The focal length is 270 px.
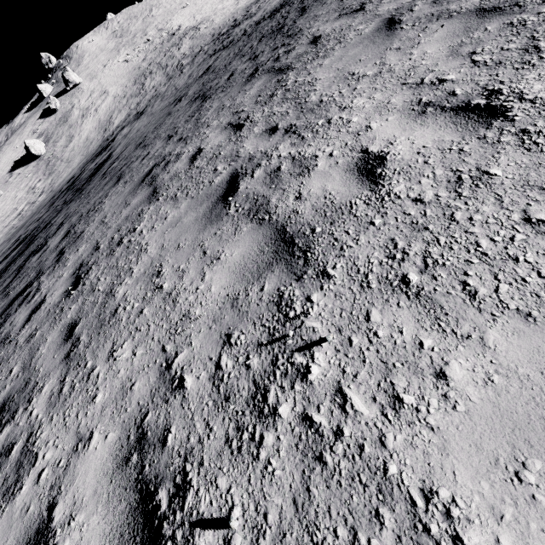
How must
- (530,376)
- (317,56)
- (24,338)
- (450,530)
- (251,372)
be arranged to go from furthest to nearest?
(317,56), (24,338), (251,372), (530,376), (450,530)

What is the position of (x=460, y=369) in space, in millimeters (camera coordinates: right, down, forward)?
(968, 498, 1405)

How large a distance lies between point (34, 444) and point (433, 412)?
337cm

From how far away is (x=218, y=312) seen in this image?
8.06 feet

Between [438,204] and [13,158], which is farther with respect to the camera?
[13,158]

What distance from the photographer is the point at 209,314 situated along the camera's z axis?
2.50 m

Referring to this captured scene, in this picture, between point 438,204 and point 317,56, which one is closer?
point 438,204

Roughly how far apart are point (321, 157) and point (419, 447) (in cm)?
291

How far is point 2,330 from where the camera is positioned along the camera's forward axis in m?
5.02

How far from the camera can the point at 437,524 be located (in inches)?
44.4

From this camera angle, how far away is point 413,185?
2.31m

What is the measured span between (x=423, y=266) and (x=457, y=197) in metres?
0.68

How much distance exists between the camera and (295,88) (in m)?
5.12

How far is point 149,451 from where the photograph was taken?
6.39 ft

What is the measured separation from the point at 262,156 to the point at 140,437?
360cm

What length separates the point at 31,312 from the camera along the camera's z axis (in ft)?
15.8

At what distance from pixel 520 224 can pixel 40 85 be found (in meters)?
81.7

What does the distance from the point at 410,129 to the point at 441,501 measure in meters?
3.00

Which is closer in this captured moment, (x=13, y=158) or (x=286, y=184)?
(x=286, y=184)

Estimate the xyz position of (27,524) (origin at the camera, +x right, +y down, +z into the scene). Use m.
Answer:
(-1.85, 1.90, 2.06)

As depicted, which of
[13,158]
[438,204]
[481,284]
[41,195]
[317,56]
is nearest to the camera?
[481,284]

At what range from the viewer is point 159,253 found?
3.66 meters

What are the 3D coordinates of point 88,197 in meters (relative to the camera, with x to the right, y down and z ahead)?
(-6.64, -2.70, 9.86)
